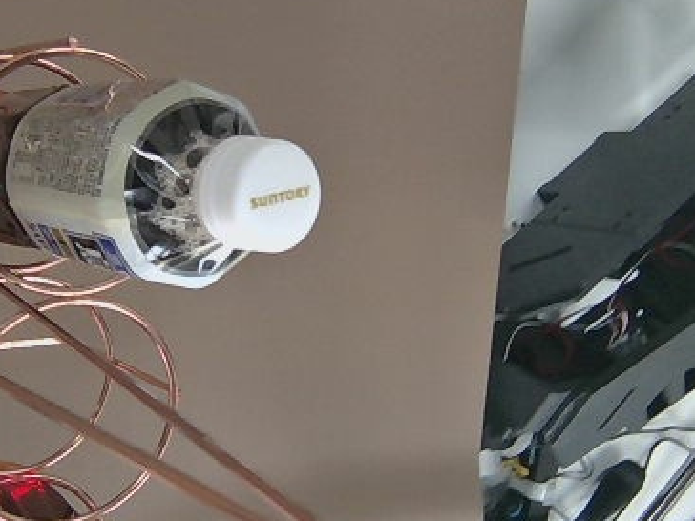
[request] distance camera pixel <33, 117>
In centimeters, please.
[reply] That's 29.8 centimeters.
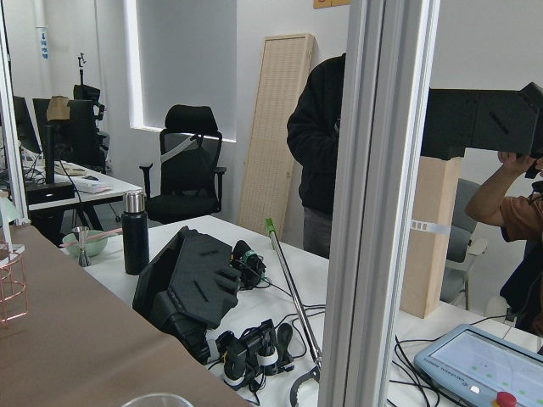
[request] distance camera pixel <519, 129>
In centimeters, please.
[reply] That's 76.9 centimeters.
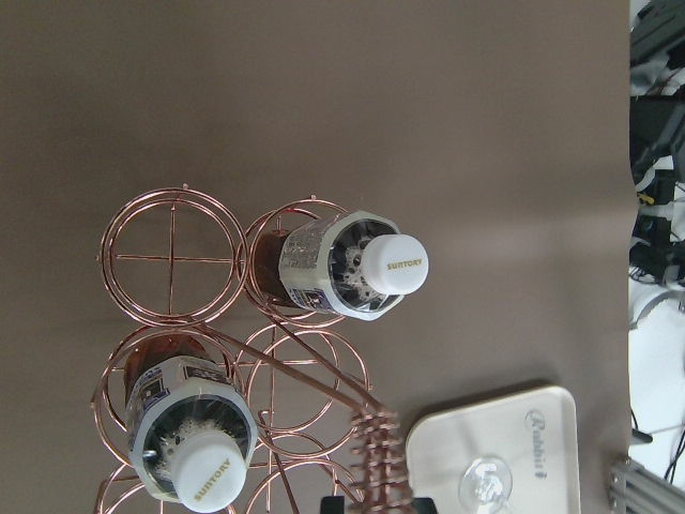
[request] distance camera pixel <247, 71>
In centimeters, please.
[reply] That's 46.7 centimeters.
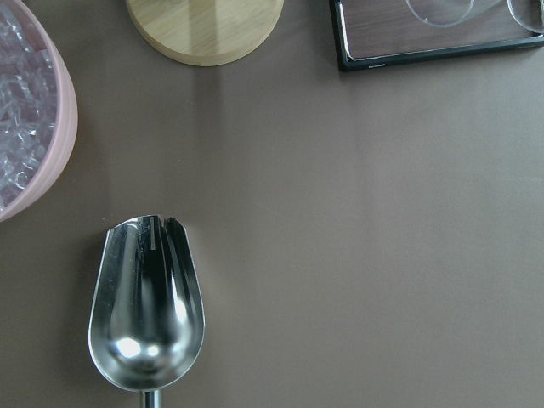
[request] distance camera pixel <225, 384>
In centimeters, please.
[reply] That's 36.5 centimeters.
